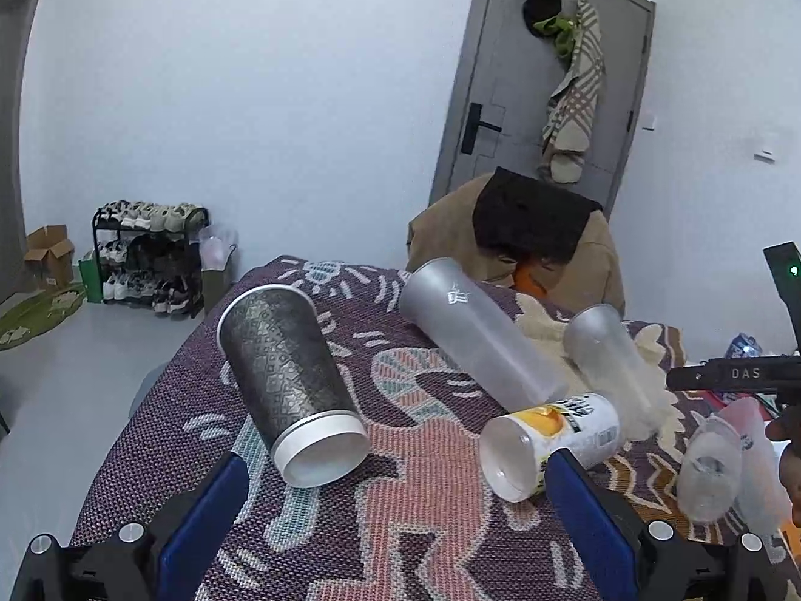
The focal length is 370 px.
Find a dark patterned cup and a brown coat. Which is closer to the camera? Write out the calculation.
Dark patterned cup: pixel (295, 394), depth ≈ 21.9 cm
Brown coat: pixel (440, 230), depth ≈ 96.1 cm
Comparison: 21.9 < 96.1
Closer to the camera: dark patterned cup
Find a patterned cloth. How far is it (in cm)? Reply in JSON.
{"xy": [571, 107], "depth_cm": 116.9}
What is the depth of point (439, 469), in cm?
26.8
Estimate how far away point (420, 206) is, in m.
1.59
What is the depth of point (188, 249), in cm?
147.8
